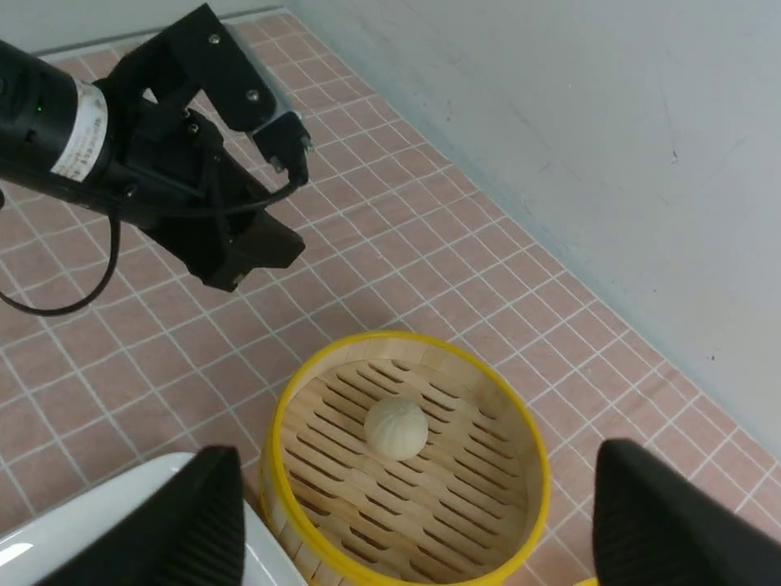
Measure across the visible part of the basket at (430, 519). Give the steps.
Actual size ≈ 23.1 cm
Edge pixels: (262, 459), (545, 457)
Size in pixels = √((545 − 262)² + (459 − 457)²) = 283 px
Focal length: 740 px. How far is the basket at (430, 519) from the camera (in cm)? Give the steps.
Depth = focal length × actual size / size in pixels = 740 × 23.1 / 283 = 60.4 cm
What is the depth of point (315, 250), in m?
0.782
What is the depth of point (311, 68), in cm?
100.5
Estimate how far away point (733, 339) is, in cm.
72.6
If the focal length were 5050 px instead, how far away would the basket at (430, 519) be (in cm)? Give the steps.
Depth = focal length × actual size / size in pixels = 5050 × 23.1 / 283 = 412.2 cm
